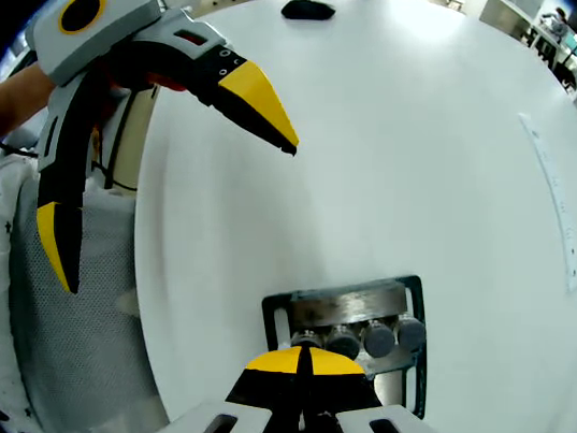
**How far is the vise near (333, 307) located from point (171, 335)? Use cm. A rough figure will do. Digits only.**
17

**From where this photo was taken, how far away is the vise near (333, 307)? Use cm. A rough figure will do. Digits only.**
14

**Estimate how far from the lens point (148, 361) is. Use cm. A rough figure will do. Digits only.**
20

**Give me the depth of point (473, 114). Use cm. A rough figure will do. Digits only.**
21

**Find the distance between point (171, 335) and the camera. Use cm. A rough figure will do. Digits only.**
19

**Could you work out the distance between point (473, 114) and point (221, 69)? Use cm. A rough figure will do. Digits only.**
31

